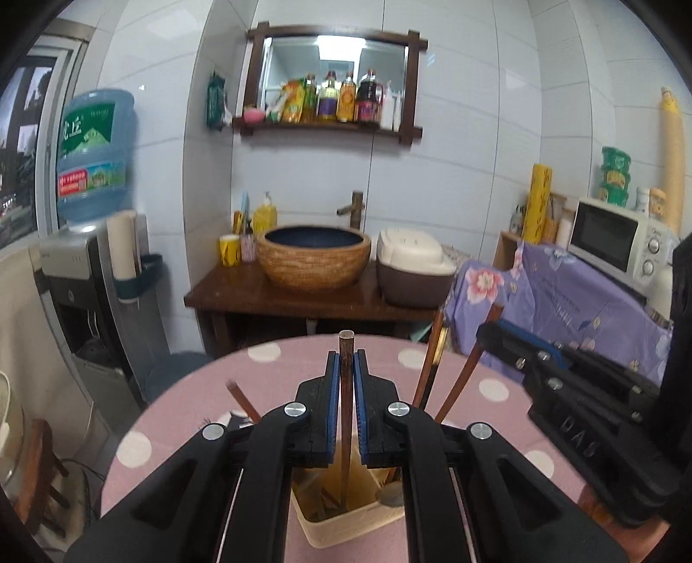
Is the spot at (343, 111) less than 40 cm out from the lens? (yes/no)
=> no
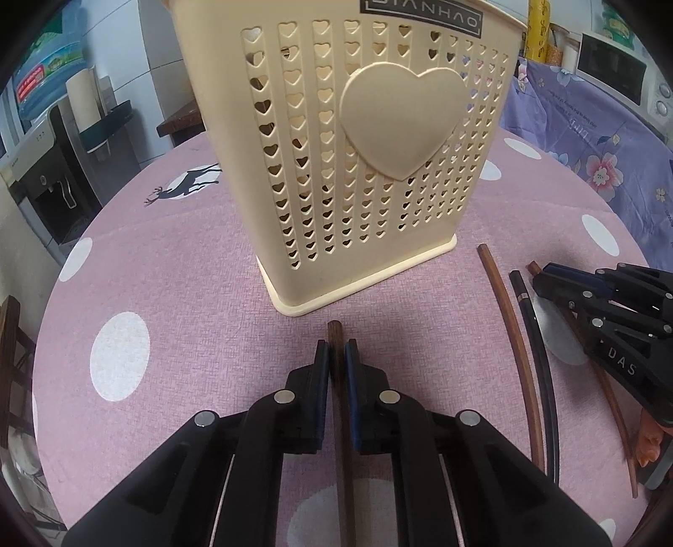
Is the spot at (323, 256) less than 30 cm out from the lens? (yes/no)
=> yes
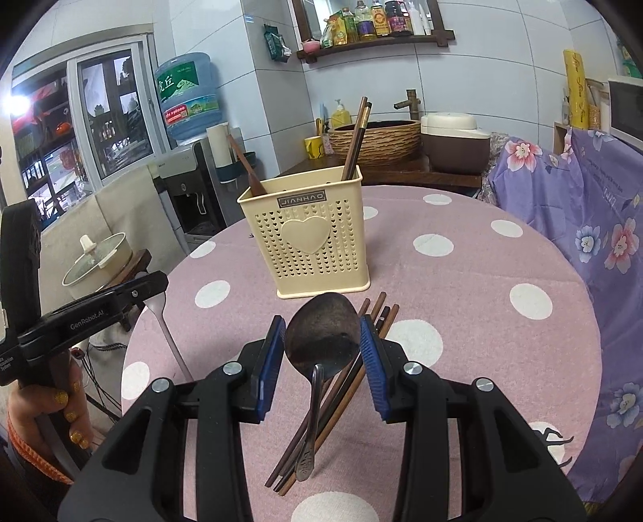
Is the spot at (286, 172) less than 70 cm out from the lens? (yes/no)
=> no
